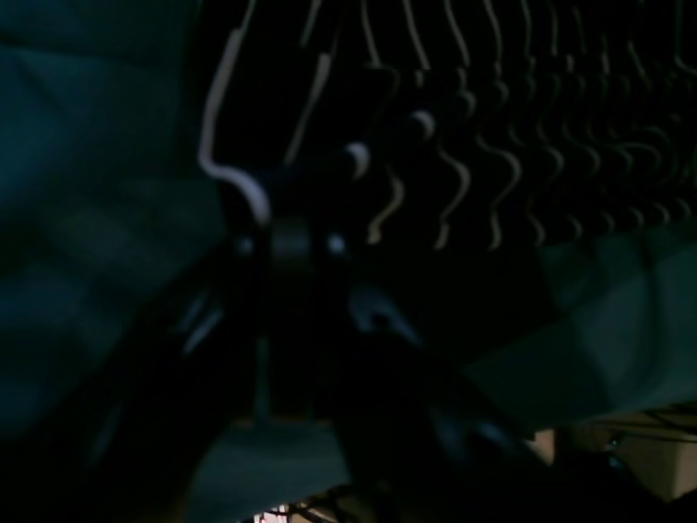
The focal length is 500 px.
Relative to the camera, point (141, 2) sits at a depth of 8.7 in.
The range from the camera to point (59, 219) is 7.3 in.
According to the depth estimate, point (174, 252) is 8.0 in from the camera.
